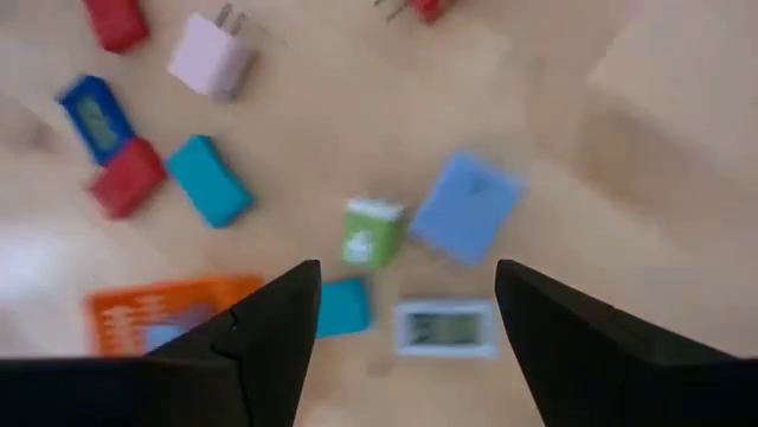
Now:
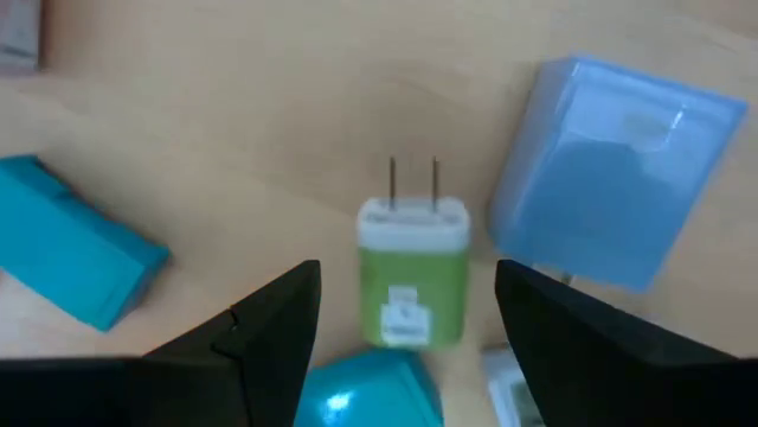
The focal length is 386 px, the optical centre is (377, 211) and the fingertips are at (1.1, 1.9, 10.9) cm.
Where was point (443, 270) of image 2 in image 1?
[381, 226]
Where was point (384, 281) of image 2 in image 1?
[353, 228]
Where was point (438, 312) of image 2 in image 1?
[378, 245]
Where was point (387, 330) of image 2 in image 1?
[350, 252]
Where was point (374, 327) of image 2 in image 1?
[344, 250]
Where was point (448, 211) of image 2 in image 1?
[392, 204]
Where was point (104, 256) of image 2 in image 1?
[227, 190]
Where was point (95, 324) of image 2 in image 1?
[212, 223]
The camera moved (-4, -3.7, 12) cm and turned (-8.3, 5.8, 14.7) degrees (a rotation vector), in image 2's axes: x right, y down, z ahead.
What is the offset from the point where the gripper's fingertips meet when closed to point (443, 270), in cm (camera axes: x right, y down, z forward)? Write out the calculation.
Same point in image 1: (381, 226)
Lens distortion: small
With the camera's turn undone = (381, 226) rotated by (8.3, -5.8, -14.7) degrees = (339, 174)
Disparity in x = 339 - 443 = -104 px
Pixels from centre = 339 - 377 = -38 px
Depth = (focal length * move right - pixels from centre * move ahead) / disparity = (386 * (-4) - (-38) * 12) / (-104) = (-1544 - (-456)) / (-104) = -1088 / (-104) = 10.5 cm
Right of the camera = (x - centre x) * depth / focal length = (443 - 377) * 10.5 / 386 = 1.8 cm
Down from the camera = (y - centre y) * depth / focal length = (270 - 211) * 10.5 / 386 = 1.6 cm
Offset = (right, down, depth) - fingertips = (1.8, 1.6, 10.5) - (1.1, 1.9, 10.9) = (0.7, -0.3, -0.4) cm
Is that point where the fingertips would close? yes
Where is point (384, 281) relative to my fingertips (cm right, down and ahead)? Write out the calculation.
Same point in image 1: (353, 228)
Lens distortion: small
With the camera's turn undone = (353, 228) rotated by (8.3, -5.8, -14.7) degrees = (312, 183)
Disparity in y = 183 - 281 = -98 px
Pixels from centre = 183 - 211 = -28 px
Depth = (focal length * move down - pixels from centre * move ahead) / disparity = (386 * (-3.7) - (-28) * 12) / (-98) = (-1428.2 - (-336)) / (-98) = -1092.2 / (-98) = 11.1 cm
Right of the camera = (x - centre x) * depth / focal length = (384 - 377) * 11.1 / 386 = 0.2 cm
Down from the camera = (y - centre y) * depth / focal length = (281 - 211) * 11.1 / 386 = 2.0 cm
Offset = (right, down, depth) - fingertips = (0.2, 2.0, 11.1) - (1.1, 1.9, 10.9) = (-0.9, 0.1, 0.2) cm
Is that point where the fingertips would close? yes
